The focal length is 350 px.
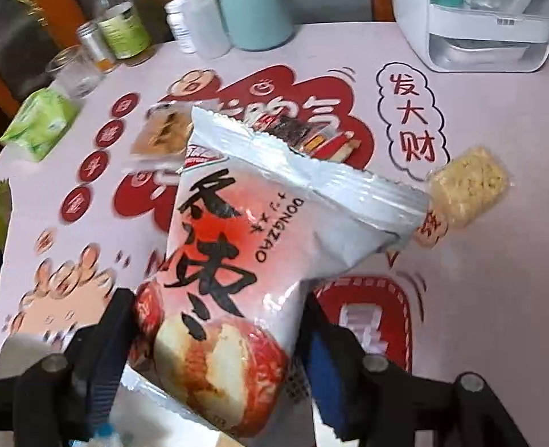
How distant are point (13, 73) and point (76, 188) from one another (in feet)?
2.303

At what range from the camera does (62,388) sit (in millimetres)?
65

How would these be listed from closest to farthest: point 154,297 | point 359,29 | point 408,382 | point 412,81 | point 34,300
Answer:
point 408,382 < point 154,297 < point 34,300 < point 412,81 < point 359,29

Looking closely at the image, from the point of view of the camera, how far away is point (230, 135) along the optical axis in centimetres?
11.9

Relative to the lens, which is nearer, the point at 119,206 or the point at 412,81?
the point at 119,206

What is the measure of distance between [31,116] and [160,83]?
0.248 m

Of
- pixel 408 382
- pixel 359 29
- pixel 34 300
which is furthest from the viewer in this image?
pixel 359 29

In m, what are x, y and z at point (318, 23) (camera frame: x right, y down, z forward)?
(0.102, -0.391, 0.605)

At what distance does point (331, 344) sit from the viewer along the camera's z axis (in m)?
0.092

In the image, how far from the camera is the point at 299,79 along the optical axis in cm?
47.9

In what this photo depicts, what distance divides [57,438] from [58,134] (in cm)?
61.0

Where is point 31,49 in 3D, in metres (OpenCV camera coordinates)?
(-0.645, -0.477, 0.686)

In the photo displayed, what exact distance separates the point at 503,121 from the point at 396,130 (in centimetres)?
16.6

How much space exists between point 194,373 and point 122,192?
0.383 metres

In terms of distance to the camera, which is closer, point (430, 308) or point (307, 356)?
point (307, 356)

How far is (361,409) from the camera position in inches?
2.81

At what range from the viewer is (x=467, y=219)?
31.7cm

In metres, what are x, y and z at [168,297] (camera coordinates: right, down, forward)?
(-0.030, 0.022, 0.097)

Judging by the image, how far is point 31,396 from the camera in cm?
5.6

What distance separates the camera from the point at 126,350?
9.3 cm

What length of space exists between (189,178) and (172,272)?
3.3 centimetres

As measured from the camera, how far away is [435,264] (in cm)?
31.2

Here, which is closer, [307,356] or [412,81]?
[307,356]
